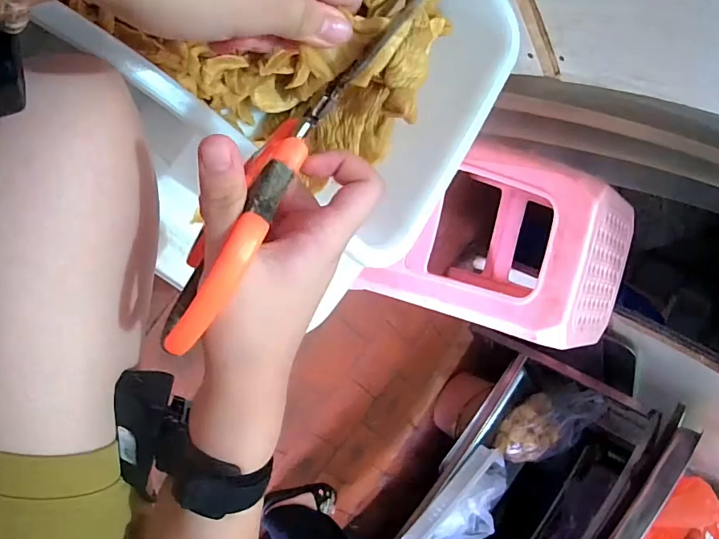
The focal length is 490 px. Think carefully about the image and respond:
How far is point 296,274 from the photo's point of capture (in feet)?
0.712

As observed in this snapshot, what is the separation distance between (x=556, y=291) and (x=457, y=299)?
0.560 ft

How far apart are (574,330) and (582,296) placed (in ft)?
0.187

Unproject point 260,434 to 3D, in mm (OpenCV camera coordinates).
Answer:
(-48, 81, 230)

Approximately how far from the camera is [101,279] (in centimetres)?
20.7

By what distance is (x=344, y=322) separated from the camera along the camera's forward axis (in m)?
1.026

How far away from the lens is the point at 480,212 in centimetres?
120.7

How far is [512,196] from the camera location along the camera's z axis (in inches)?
44.80

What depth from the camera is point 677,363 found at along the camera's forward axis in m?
0.928

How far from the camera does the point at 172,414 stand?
0.241 meters

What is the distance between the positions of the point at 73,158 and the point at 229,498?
18.4cm

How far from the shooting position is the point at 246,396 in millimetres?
220

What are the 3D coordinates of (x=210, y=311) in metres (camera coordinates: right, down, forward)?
(-0.059, 0.016, 0.191)

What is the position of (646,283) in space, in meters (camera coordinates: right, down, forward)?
(1.464, 0.010, 2.198)

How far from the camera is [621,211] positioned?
0.792m
